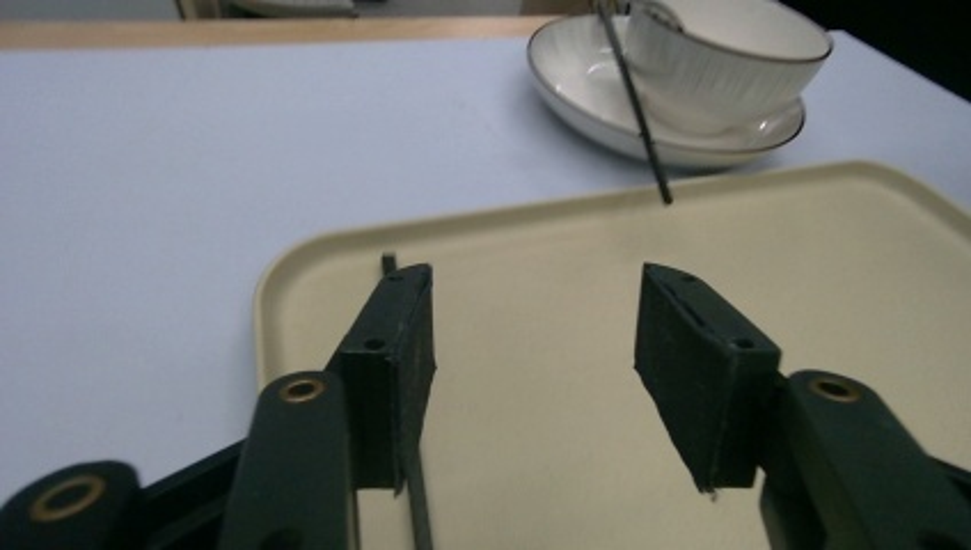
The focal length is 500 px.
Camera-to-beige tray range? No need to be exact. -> 177 millimeters
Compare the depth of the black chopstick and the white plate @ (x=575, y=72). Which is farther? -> The white plate
